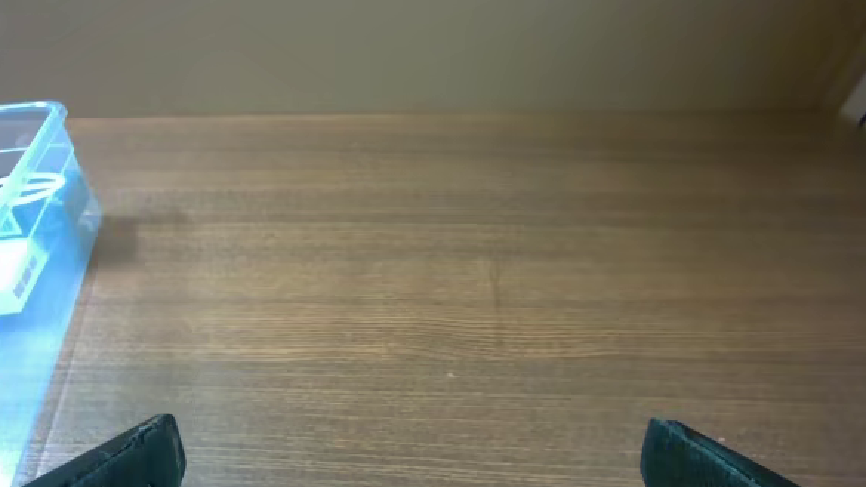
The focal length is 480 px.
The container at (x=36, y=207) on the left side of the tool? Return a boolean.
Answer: true
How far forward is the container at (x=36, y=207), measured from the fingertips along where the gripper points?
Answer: around 25 cm
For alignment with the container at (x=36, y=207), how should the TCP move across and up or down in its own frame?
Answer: left by 28 cm / down by 3 cm
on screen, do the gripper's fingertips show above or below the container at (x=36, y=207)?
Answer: below
